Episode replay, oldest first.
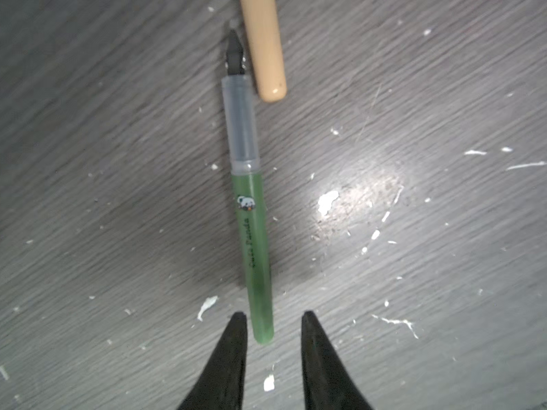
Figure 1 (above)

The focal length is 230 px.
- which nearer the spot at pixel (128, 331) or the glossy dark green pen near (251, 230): The glossy dark green pen near (251, 230).
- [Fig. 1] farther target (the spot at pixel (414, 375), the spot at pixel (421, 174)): The spot at pixel (414, 375).
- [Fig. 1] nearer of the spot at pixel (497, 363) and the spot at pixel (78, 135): The spot at pixel (78, 135).
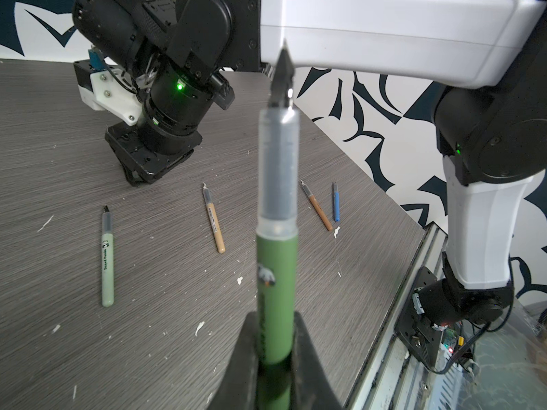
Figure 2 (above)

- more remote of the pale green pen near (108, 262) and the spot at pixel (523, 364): The spot at pixel (523, 364).
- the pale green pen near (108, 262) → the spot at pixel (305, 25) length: 0.299 m.
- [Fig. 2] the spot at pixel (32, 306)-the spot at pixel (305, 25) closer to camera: The spot at pixel (305, 25).
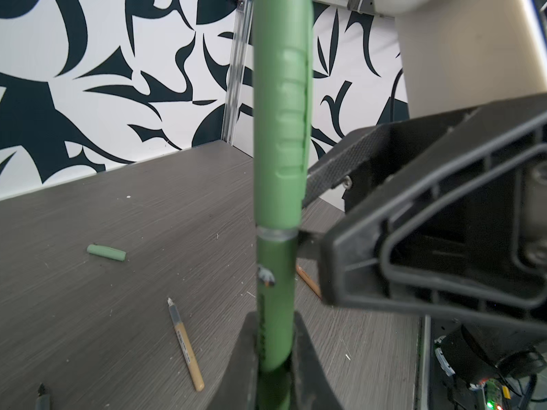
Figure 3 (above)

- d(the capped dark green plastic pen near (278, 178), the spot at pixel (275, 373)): 0.053 m.
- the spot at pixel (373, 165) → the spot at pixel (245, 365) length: 0.092 m.
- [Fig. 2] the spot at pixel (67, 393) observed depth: 0.205 m.
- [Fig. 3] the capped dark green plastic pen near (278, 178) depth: 0.055 m.
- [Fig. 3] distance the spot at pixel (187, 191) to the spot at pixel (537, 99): 0.571 m.
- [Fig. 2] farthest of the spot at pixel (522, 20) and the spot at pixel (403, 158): The spot at pixel (403, 158).
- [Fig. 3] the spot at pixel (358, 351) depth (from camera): 0.367 m.
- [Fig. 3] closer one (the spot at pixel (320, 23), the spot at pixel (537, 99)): The spot at pixel (537, 99).
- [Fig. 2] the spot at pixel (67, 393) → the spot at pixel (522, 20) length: 0.441 m.
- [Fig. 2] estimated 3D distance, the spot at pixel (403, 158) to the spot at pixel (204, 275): 0.626 m.
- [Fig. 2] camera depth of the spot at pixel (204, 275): 0.312 m.
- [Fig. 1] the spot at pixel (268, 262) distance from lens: 0.100 m.
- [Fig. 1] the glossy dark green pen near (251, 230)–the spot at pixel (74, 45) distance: 0.086 m.
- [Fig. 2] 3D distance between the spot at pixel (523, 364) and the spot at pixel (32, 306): 0.792 m.
